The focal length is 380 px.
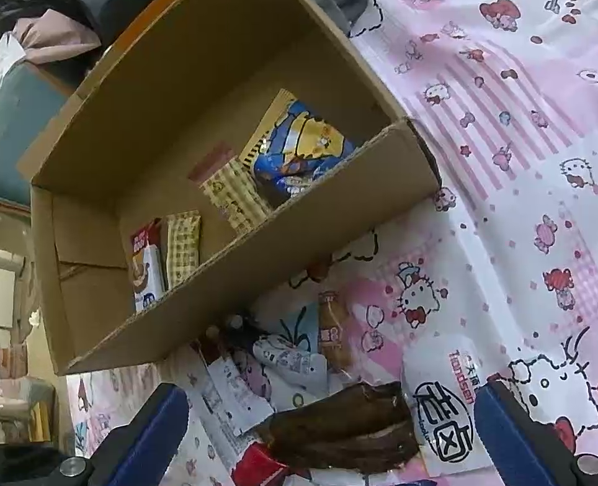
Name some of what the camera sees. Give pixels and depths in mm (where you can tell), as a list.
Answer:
- Hello Kitty bedspread (594, 179): 151 mm
- open cardboard box (247, 297)
- brown packet (346, 430): 187 mm
- blue bag (299, 154): 226 mm

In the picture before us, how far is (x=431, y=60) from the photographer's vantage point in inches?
9.25

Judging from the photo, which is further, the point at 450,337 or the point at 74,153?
the point at 74,153

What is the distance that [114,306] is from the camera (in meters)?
0.31

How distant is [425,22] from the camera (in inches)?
9.62

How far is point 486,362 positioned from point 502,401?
8.3 centimetres

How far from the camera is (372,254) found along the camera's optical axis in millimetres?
228

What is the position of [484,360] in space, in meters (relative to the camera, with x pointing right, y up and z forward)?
(0.089, -0.056, 0.163)

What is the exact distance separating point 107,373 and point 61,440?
1.51 meters

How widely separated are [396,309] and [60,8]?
1.21 metres

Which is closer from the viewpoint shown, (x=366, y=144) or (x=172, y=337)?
(x=366, y=144)

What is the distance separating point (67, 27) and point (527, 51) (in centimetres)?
110.3

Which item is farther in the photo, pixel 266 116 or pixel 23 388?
pixel 23 388

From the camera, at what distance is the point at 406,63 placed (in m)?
0.25

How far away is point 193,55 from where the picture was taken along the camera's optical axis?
0.861 feet

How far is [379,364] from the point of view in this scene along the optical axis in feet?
0.65

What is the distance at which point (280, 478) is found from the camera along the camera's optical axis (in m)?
0.19

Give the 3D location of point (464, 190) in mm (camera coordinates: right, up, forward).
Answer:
(92, 31, 200)
